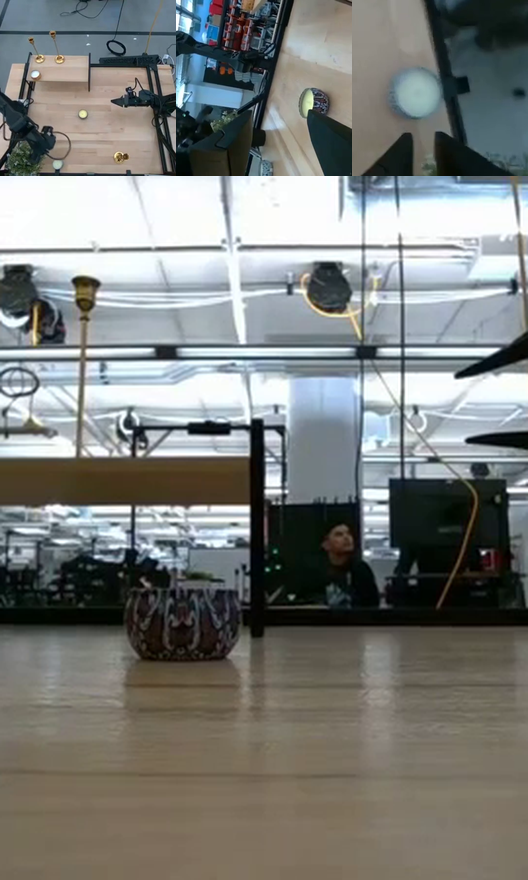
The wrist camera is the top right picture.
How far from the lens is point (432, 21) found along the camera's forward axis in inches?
12.55

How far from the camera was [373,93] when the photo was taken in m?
0.275

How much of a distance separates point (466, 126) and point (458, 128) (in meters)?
0.014

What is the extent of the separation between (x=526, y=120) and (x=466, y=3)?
19.3 centimetres

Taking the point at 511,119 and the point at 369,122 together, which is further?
the point at 511,119

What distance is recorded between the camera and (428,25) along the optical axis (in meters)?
0.316

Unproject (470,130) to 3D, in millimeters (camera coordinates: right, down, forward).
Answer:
(40, 59, 328)

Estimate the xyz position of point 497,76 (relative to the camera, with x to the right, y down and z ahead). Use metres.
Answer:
(0.081, -0.017, 0.354)

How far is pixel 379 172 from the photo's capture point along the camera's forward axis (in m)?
0.064

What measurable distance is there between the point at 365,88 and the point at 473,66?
15.4 centimetres

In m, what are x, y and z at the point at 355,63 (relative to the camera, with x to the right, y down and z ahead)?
(-0.101, -0.029, 0.268)

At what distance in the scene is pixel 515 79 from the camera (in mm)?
367

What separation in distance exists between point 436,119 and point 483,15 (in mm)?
161

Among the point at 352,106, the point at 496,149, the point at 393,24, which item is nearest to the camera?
the point at 352,106

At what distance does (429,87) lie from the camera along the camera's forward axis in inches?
11.46

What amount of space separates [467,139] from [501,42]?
5.86 inches

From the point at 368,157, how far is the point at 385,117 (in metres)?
0.052

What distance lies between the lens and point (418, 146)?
294mm

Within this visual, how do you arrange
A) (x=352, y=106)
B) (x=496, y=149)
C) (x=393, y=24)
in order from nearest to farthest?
(x=352, y=106) < (x=393, y=24) < (x=496, y=149)

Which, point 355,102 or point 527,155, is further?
point 527,155

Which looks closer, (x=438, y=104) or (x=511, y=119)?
(x=438, y=104)

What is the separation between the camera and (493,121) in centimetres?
34.5

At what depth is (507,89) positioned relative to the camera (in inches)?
14.19
